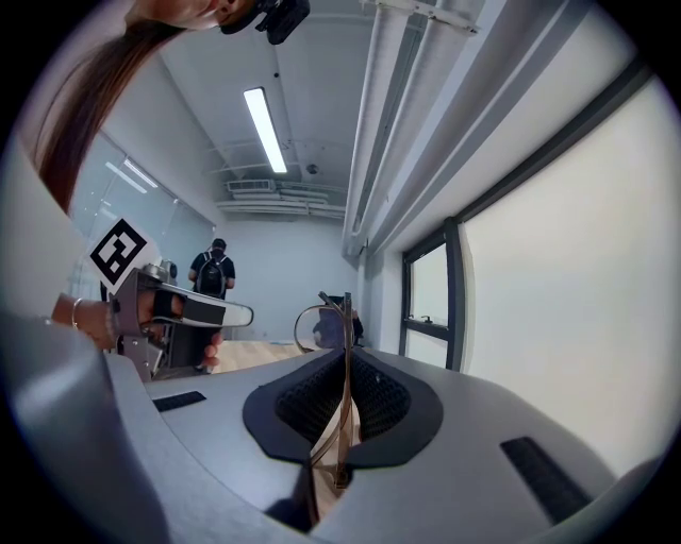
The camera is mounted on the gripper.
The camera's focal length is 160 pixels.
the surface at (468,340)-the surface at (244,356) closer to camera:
The surface at (244,356)
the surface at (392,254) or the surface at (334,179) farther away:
The surface at (334,179)
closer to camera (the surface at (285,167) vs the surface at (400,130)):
The surface at (400,130)
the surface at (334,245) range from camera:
3.06 m
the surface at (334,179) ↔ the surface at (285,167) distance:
1.05 m
